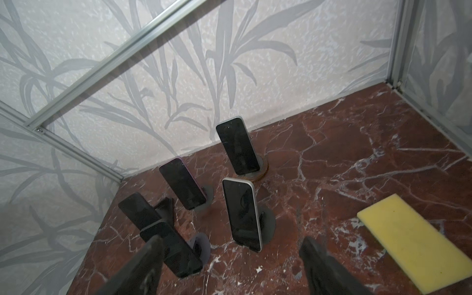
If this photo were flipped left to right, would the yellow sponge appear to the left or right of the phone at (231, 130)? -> left
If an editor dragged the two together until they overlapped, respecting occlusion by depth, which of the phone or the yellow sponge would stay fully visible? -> the yellow sponge
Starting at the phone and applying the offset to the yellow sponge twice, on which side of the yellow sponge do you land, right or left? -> right
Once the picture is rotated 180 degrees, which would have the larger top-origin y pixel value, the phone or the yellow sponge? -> the phone
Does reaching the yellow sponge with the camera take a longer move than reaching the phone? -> no
